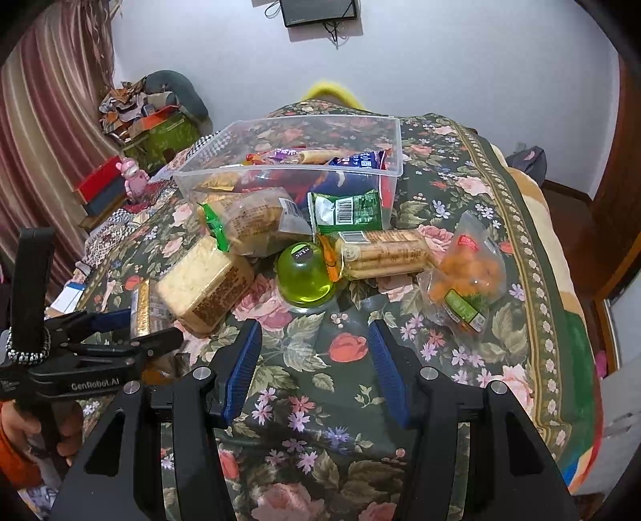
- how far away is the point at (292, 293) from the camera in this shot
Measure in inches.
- 7.6 in
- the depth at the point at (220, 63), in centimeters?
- 110.6 cm
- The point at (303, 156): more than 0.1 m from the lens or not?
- Yes
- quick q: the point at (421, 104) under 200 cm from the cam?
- Yes
